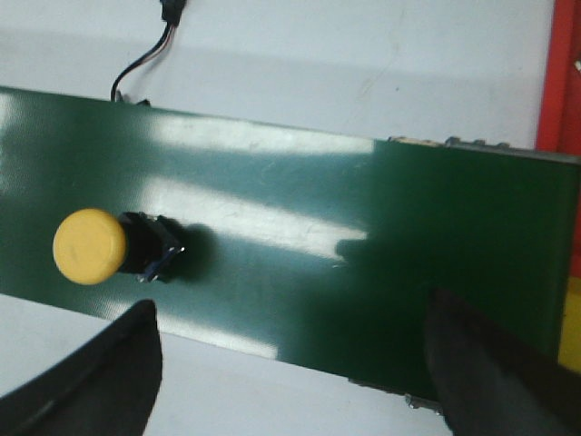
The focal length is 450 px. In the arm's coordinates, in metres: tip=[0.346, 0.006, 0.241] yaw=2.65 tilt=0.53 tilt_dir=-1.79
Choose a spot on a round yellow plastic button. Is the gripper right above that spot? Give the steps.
Round yellow plastic button: pixel (89, 244)
Where the gripper would land: (337, 299)
Error right in the picture ~ -0.110 m
Error up in the picture ~ 0.031 m
Picture right, in the arm's axes = (cos(yaw), sin(yaw)) = (cos(2.65), sin(2.65)) = (-0.882, 0.472)
Picture up, in the arm's axes = (-sin(yaw), cos(yaw)) = (-0.472, -0.882)
Move = error right * picture right + error up * picture up = -0.110 * (-0.882, 0.472) + 0.031 * (-0.472, -0.882) = (0.082, -0.079) m
Target = tip + move = (0.346, 0.006) + (0.082, -0.079) = (0.428, -0.073) m
Distance to move = sqrt(0.082**2 + (-0.079)**2) = 0.114 m
Lined up (within 0.02 m)? 0.114 >= 0.02, so no
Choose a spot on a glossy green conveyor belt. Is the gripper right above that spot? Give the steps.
Glossy green conveyor belt: pixel (321, 236)
Where the gripper would land: (337, 299)
Error right in the picture ~ -0.009 m
Error up in the picture ~ 0.037 m
Picture right, in the arm's axes = (cos(yaw), sin(yaw)) = (cos(2.65), sin(2.65)) = (-0.882, 0.472)
Picture up, in the arm's axes = (-sin(yaw), cos(yaw)) = (-0.472, -0.882)
Move = error right * picture right + error up * picture up = -0.009 * (-0.882, 0.472) + 0.037 * (-0.472, -0.882) = (-0.010, -0.037) m
Target = tip + move = (0.346, 0.006) + (-0.010, -0.037) = (0.336, -0.031) m
Distance to move = sqrt((-0.010)**2 + (-0.037)**2) = 0.038 m
Lined up (within 0.02 m)? 0.038 >= 0.02, so no
